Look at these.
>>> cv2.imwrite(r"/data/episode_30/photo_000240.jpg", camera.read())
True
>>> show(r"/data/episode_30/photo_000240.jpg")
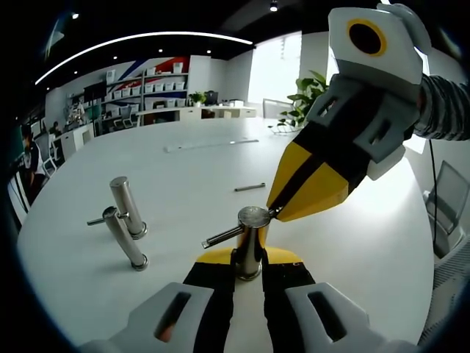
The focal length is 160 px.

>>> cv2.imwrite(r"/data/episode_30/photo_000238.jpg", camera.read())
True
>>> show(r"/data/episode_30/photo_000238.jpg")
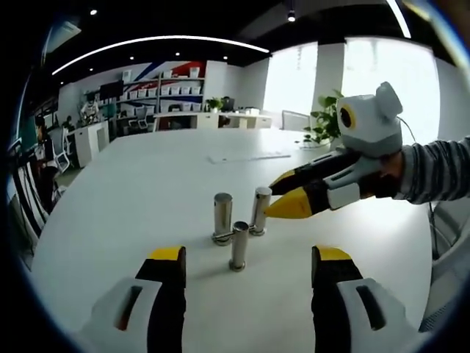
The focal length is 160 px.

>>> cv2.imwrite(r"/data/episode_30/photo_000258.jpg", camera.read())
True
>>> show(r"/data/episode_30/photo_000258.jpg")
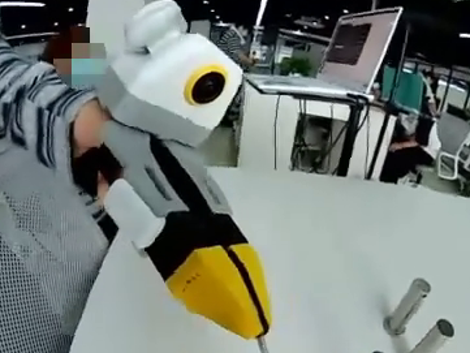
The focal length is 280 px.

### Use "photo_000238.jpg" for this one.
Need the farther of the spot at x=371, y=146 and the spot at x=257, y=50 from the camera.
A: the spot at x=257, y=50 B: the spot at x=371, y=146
A

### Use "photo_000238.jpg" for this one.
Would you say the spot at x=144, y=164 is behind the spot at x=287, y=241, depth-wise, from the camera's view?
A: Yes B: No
A

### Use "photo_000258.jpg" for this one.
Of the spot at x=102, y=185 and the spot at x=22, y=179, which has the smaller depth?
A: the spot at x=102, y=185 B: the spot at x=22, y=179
A

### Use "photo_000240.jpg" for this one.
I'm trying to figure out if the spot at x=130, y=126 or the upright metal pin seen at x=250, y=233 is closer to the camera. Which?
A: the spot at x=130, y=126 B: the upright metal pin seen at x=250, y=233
B

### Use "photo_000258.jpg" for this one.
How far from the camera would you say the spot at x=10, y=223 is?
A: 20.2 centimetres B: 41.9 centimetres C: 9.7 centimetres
A

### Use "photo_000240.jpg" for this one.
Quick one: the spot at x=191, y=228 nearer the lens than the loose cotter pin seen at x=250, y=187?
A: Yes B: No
A

